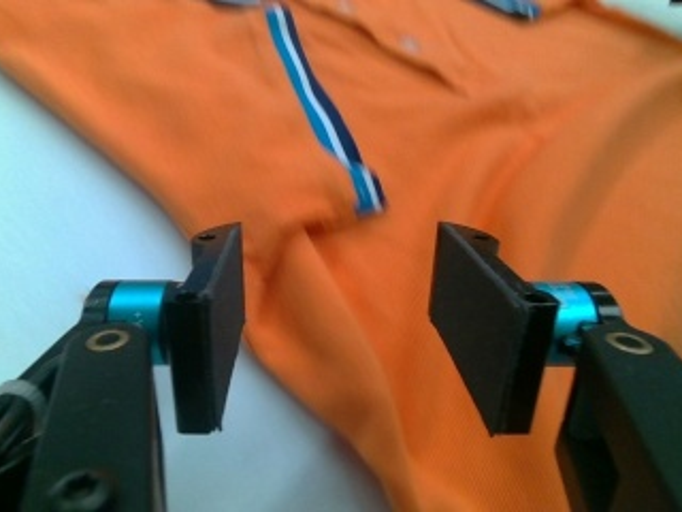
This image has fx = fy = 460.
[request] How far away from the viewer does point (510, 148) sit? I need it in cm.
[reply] approximately 24.9 cm
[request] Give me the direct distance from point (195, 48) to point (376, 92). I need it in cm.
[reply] approximately 9.6 cm
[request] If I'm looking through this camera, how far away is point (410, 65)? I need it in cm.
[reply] approximately 27.5 cm
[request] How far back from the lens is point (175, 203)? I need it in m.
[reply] approximately 0.165 m
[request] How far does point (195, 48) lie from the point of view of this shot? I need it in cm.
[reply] approximately 22.2 cm
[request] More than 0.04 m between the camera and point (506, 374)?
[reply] yes
